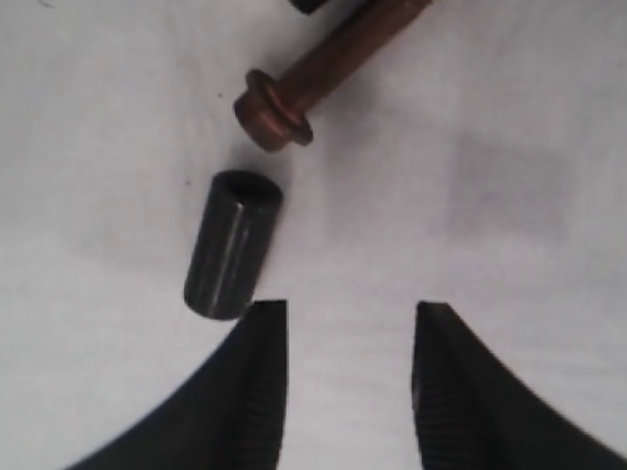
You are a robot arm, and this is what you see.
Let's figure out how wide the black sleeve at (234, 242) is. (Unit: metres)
0.018 metres.

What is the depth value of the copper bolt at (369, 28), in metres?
0.131 metres.

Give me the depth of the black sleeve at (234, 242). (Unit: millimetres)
151 millimetres.

